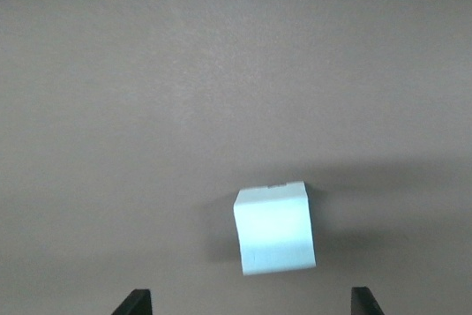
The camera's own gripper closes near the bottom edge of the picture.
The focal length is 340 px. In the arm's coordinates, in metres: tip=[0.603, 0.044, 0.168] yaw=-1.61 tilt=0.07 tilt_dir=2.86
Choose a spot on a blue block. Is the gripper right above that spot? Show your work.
Blue block: pixel (273, 219)
Where the gripper would land: (264, 235)
Gap right in the picture ≈ 0.007 m
Gap up in the picture ≈ 0.013 m
Picture right, in the arm's axes = (cos(yaw), sin(yaw)) = (cos(-1.61), sin(-1.61)) = (-0.039, -0.999)
Picture up, in the arm's axes = (-sin(yaw), cos(yaw)) = (0.999, -0.039)
Move = gap right × picture right + gap up × picture up = 0.007 × (-0.039, -0.999) + 0.013 × (0.999, -0.039) = (0.013, -0.007) m
New position = tip + move = (0.603, 0.044) + (0.013, -0.007) = (0.616, 0.037) m
Distance to move = √(0.013² + (-0.007)²) = 0.015 m
Lined up (within 0.02 m)? 0.015 < 0.02, so yes
